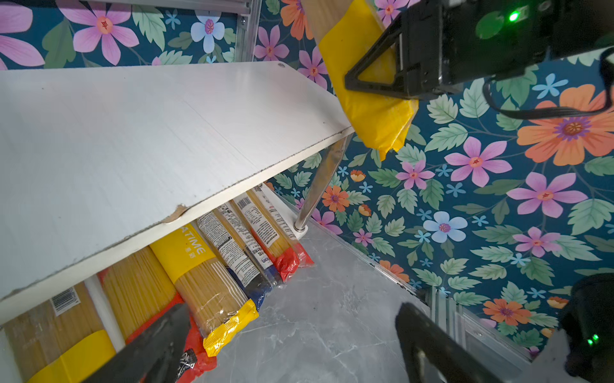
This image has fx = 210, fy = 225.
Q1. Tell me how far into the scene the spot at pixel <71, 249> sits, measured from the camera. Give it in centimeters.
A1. 10.6 cm

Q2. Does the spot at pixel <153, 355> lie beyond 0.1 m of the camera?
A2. No

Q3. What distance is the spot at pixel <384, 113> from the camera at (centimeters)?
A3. 22.8 cm

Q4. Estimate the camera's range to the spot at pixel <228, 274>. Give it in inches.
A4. 15.1 in

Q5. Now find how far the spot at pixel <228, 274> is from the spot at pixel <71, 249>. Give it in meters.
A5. 0.299 m

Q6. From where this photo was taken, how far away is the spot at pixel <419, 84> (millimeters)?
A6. 179 mm

